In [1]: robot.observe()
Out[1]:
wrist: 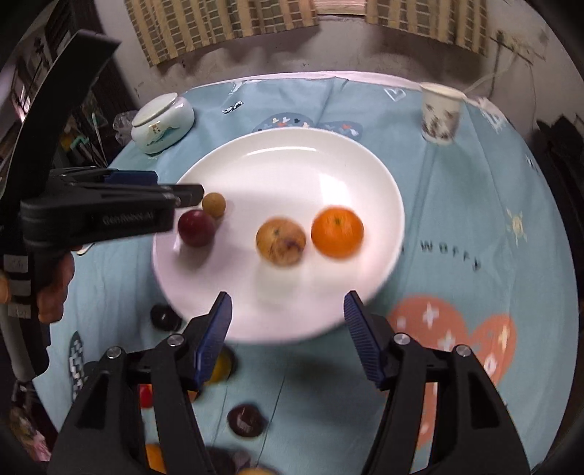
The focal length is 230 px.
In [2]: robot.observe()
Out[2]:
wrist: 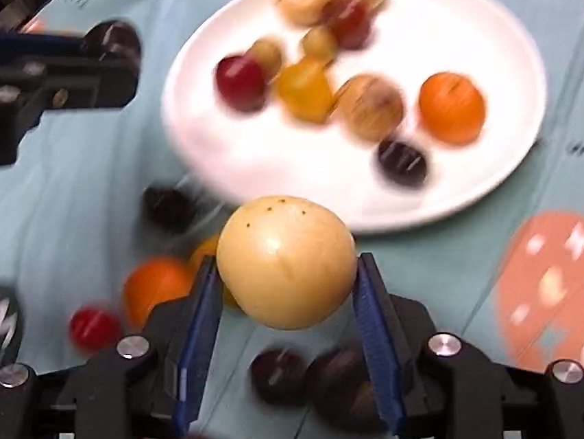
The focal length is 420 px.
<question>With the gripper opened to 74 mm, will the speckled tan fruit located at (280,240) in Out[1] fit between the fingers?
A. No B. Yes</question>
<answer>B</answer>
